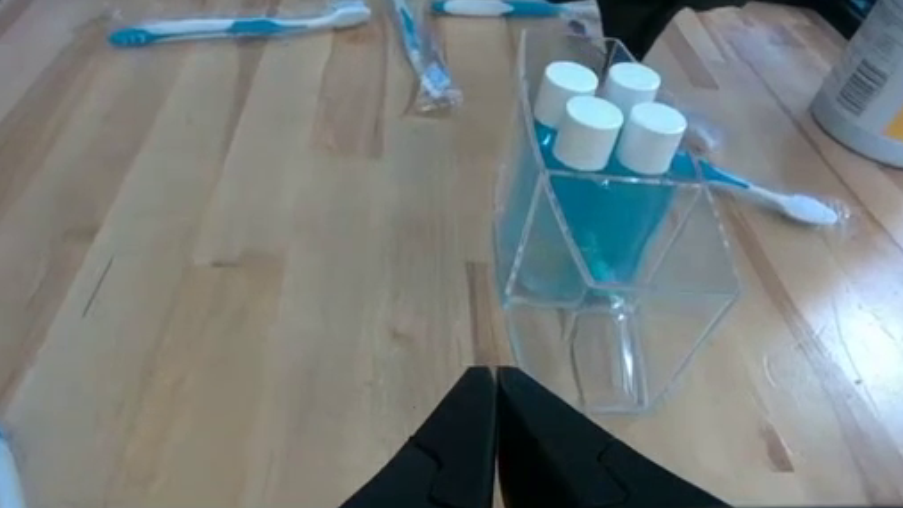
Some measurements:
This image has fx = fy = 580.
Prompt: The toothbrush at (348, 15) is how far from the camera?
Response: 443 millimetres

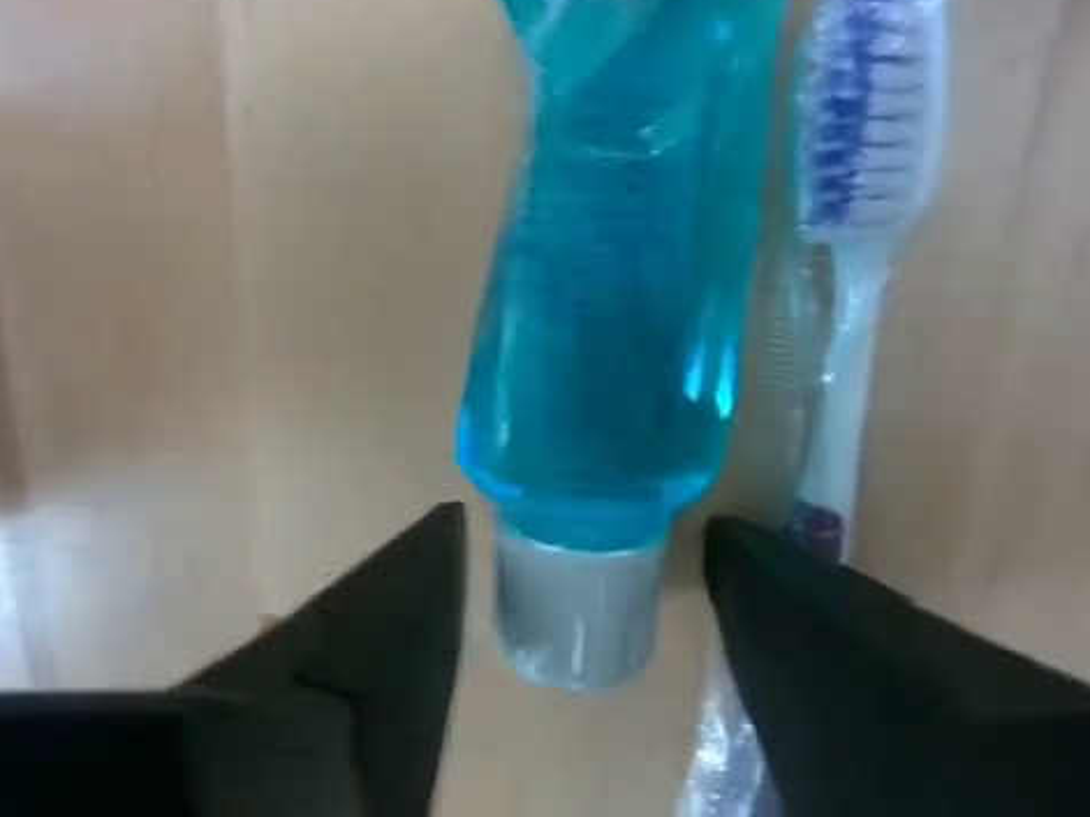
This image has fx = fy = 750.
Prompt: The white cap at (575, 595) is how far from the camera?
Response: 85 millimetres

